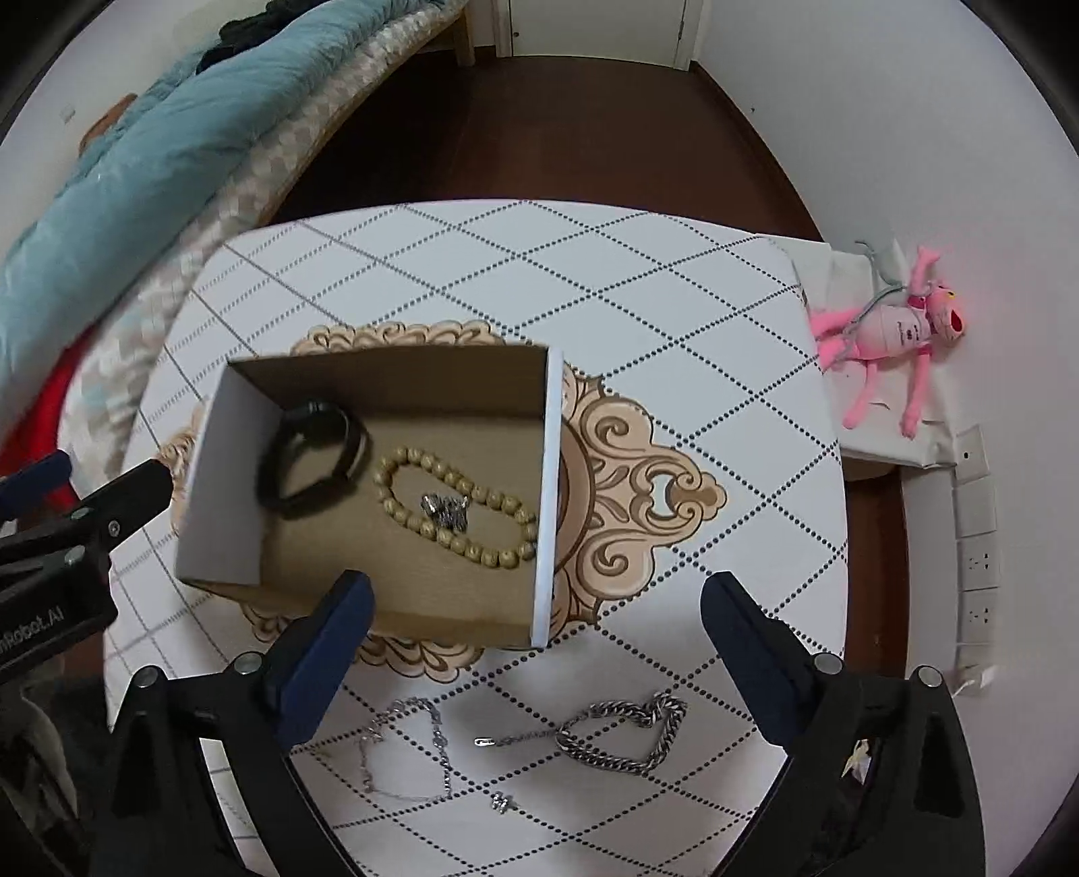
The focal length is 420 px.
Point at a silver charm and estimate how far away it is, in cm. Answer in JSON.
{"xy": [444, 510], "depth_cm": 21.7}
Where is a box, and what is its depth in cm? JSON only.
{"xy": [485, 409], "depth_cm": 22.9}
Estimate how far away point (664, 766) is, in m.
0.18
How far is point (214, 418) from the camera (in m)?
0.17
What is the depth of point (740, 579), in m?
0.21
